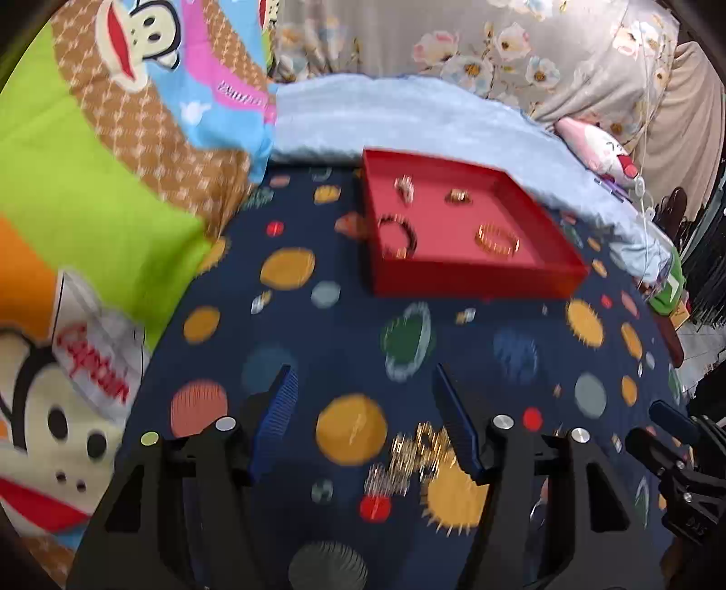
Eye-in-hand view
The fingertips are 6.3 cm off the bed.
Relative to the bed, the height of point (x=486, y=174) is 3.7 cm.
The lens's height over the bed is 18.4 cm.
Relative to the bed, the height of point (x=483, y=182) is 2.1 cm.
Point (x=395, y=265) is 4.1 cm above the bed.
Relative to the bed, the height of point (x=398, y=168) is 2.3 cm.
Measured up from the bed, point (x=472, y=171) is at 3.6 cm.
